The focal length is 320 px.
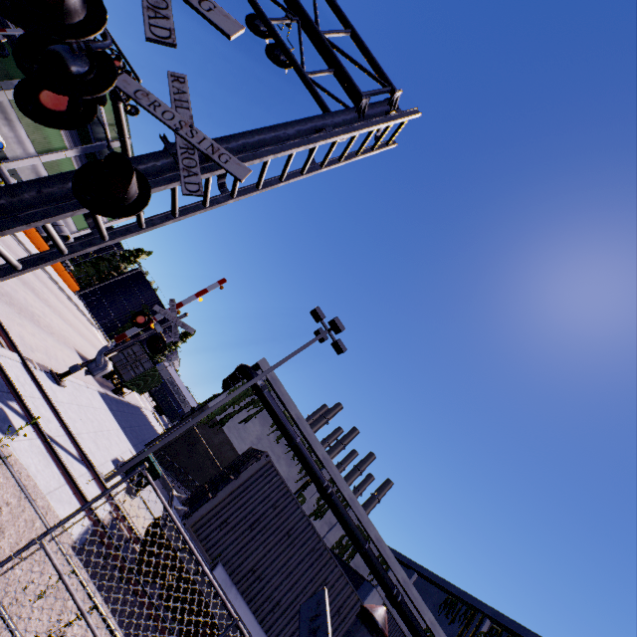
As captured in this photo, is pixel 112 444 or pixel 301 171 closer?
pixel 301 171

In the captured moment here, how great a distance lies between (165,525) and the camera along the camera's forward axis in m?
7.85

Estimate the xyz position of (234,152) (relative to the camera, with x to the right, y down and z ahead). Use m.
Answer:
(-1.16, -2.28, 4.38)

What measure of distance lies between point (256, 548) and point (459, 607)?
117 feet

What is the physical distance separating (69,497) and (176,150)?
7.94m

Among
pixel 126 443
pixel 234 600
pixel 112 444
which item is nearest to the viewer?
pixel 234 600

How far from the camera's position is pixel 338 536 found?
84.9 feet

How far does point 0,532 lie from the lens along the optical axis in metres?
4.42

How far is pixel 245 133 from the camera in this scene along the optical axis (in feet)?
15.6

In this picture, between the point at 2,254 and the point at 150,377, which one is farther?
the point at 150,377

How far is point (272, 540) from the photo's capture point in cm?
872

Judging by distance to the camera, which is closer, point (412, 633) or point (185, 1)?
point (185, 1)

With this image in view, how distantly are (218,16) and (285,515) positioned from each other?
1039 cm

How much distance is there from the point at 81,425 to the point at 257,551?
772 cm

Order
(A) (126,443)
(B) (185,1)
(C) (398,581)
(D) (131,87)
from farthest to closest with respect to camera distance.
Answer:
(C) (398,581) → (A) (126,443) → (D) (131,87) → (B) (185,1)

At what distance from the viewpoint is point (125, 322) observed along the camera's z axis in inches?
2589

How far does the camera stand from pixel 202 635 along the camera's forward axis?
296 inches

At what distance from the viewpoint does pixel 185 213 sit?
4648mm

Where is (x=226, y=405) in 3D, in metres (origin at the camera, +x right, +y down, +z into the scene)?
(-7.33, 6.93, 25.36)

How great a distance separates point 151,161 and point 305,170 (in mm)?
2532

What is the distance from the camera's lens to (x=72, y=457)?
8.74 meters

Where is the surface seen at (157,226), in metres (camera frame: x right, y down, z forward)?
(-2.25, -1.29, 4.45)

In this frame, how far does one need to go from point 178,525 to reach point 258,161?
4.72m
